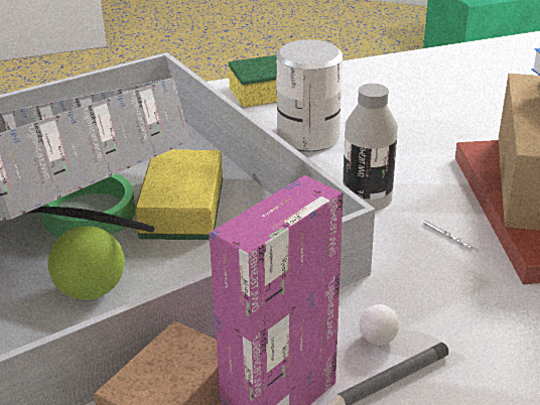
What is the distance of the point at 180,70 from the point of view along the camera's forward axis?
0.999 meters

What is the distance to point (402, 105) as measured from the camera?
1073 mm

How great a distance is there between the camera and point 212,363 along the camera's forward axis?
2.057 ft

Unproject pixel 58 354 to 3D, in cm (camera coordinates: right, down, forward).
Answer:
(-15.4, 11.1, 63.0)

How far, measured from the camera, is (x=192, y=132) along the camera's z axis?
3.329ft

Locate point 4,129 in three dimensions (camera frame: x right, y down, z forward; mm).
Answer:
(-282, -78, 923)

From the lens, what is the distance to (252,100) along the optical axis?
1067mm

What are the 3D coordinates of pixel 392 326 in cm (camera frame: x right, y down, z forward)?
(10.1, 10.3, 69.7)

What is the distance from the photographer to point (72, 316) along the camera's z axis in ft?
2.455

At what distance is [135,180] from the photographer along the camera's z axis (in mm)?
928

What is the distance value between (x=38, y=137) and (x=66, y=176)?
0.127 ft

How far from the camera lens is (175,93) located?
2.579 feet

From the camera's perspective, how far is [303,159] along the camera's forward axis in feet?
2.696

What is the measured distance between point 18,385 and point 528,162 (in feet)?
1.554
